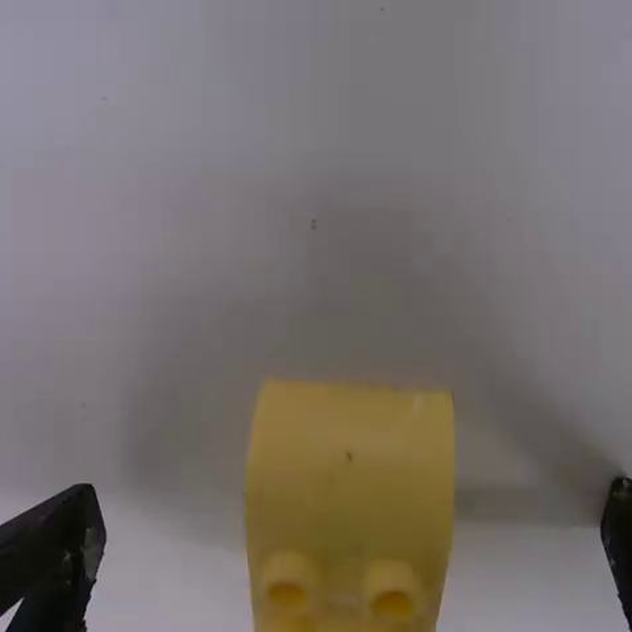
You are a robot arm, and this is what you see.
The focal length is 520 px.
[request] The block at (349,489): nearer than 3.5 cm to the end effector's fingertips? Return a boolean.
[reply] true
